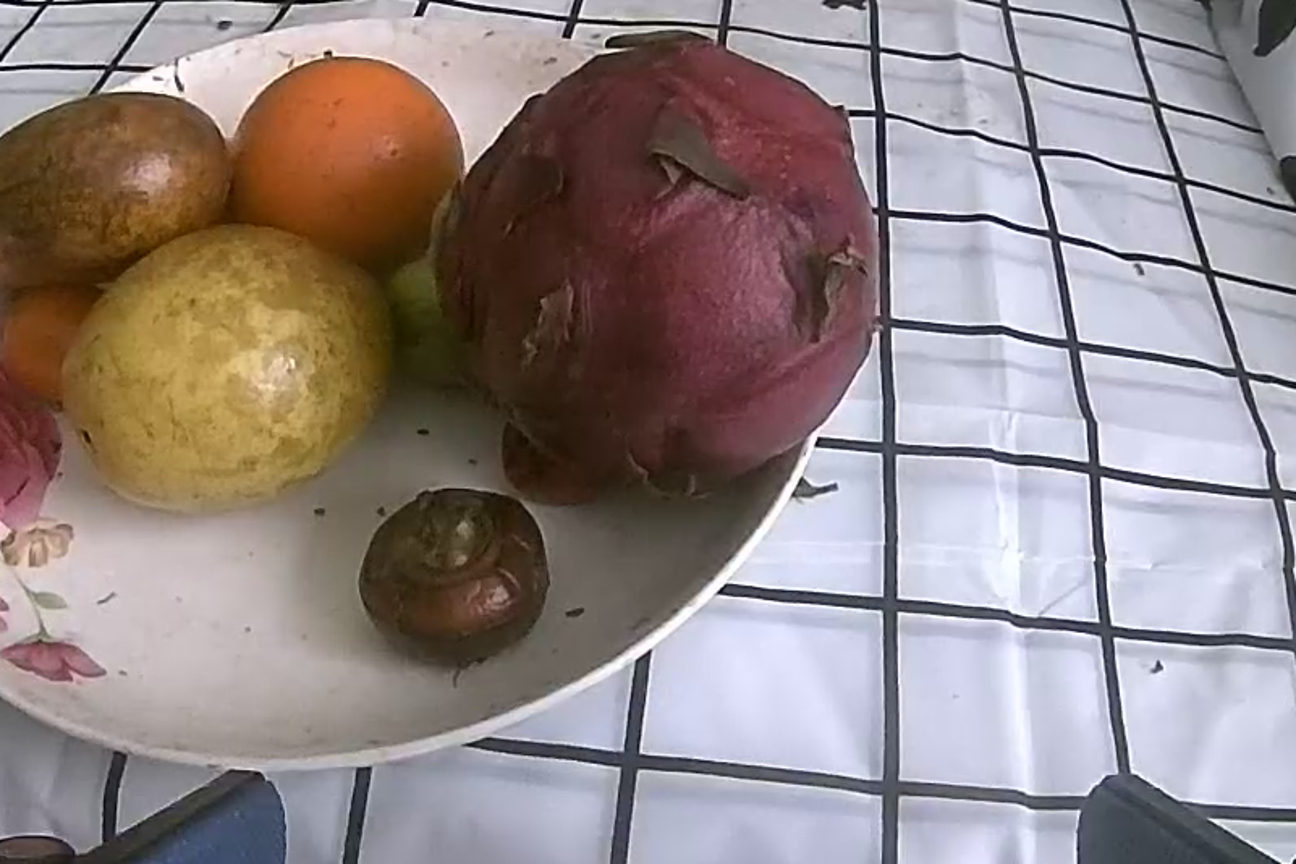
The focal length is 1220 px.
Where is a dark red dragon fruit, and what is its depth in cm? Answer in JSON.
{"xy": [662, 272], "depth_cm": 17.2}
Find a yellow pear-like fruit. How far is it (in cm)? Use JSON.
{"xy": [228, 369], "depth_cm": 19.5}
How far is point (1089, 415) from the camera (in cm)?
26.9
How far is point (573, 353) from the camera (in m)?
0.178
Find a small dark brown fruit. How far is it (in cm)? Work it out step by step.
Pixel: (455, 575)
Edges: (367, 547), (544, 600)
Span in pixels = √((544 − 367)² + (600 − 547)²) = 185 px
Actual span ≈ 3.3 cm
Distance from the camera = focal length × actual span / span in pixels = 1220 × 3.3 / 185 = 21.8 cm
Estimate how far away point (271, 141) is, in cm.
23.2
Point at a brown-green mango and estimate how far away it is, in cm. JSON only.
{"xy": [75, 186], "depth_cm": 20.7}
